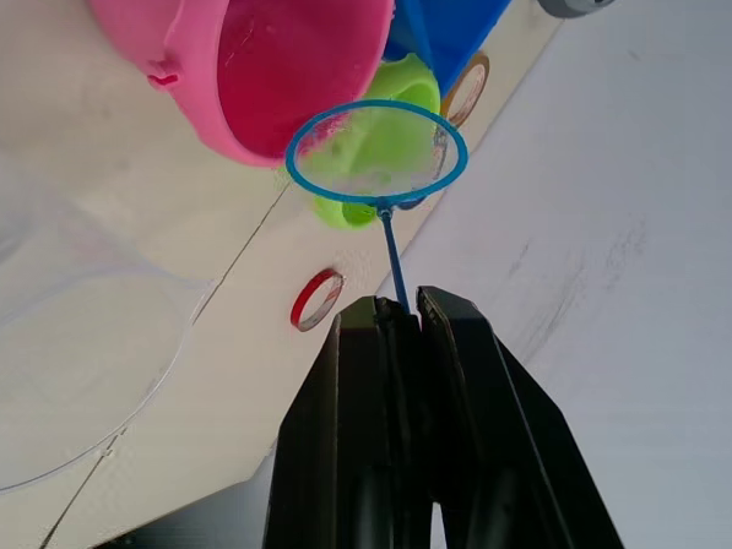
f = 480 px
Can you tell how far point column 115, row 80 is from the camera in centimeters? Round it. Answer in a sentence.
I'd say 24 centimetres.
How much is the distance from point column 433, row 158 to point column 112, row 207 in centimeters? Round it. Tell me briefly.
19 centimetres or so.
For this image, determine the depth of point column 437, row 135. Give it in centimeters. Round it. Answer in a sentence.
The camera is 21 centimetres from point column 437, row 135.
